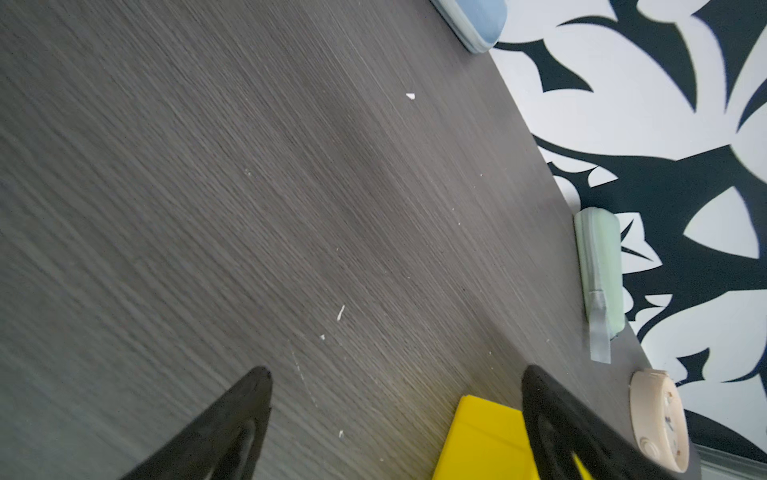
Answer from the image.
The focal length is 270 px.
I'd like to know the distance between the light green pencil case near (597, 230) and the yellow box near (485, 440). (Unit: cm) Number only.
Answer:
35.3
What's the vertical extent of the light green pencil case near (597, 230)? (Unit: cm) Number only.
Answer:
4.3
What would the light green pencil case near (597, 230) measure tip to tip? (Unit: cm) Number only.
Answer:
18.2
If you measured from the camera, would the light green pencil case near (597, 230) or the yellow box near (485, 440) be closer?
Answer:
yellow box
